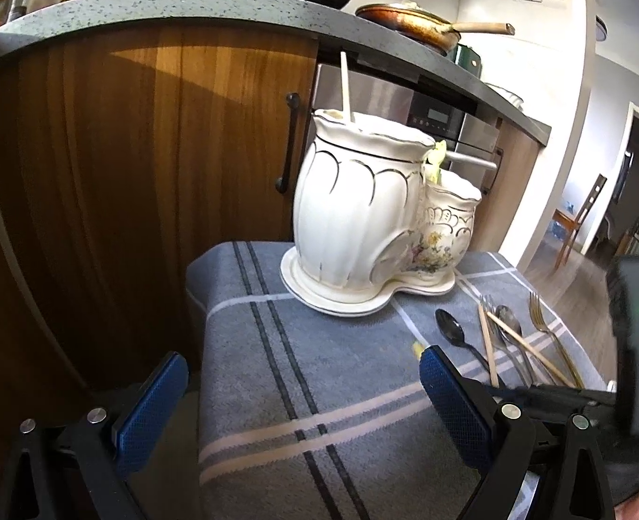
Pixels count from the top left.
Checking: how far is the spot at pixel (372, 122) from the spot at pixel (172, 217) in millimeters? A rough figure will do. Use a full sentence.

The spot at pixel (372, 122) and the spot at pixel (172, 217) sit about 300 millimeters from each other.

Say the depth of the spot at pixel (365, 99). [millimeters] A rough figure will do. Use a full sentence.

Seen from the camera, the spot at pixel (365, 99) lies at a depth of 418 millimeters.

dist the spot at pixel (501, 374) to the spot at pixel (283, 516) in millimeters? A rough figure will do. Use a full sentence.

Measured in 3D, the distance from the spot at pixel (501, 374) to the spot at pixel (283, 516) is 218 millimeters.

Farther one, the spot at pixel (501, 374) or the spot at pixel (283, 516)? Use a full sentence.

From the camera's viewpoint, the farther of the spot at pixel (501, 374) and the spot at pixel (283, 516) is the spot at pixel (501, 374).

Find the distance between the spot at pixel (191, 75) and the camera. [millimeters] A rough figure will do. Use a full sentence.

In this image, the depth of the spot at pixel (191, 75) is roughly 276 millimeters.

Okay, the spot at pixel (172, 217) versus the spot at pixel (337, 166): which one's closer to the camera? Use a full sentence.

Of the spot at pixel (172, 217) and the spot at pixel (337, 166), the camera is closer to the spot at pixel (337, 166).

